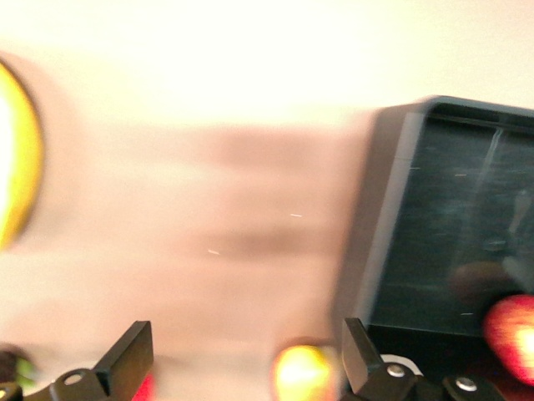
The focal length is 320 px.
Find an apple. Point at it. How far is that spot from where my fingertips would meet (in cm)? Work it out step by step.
Where the fingertips would meet: at (249, 326), depth ≈ 16.4 cm
Apple: at (509, 322), depth ≈ 30.2 cm
Forward = object depth - fingertip depth = 30.2 - 16.4 = 13.8 cm
Right of the fingertips ≈ 23.6 cm
Down from the fingertips ≈ 4.9 cm
Distance = sqrt(forward^2 + right^2 + down^2) = sqrt(13.8^2 + 23.6^2 + 4.9^2) = 27.8 cm
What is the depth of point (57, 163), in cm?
29.1
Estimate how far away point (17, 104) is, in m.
0.257
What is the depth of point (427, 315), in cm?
34.3
